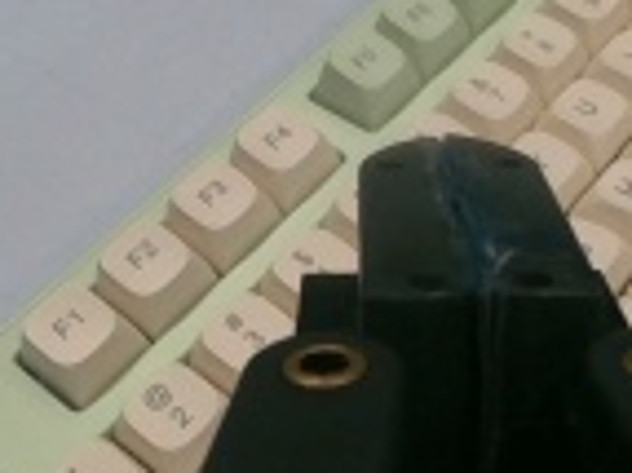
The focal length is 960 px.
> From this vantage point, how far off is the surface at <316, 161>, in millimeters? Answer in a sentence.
The depth of the surface at <316, 161> is 200 mm.
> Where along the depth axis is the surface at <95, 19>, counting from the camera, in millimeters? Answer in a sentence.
The distance from the camera to the surface at <95, 19> is 307 mm.
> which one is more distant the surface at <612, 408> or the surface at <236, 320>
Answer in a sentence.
In terms of distance to the camera, between the surface at <612, 408> and the surface at <236, 320> the larger belongs to the surface at <236, 320>.
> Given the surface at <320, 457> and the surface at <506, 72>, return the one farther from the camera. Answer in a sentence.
Of the surface at <320, 457> and the surface at <506, 72>, the one sitting further away is the surface at <506, 72>.
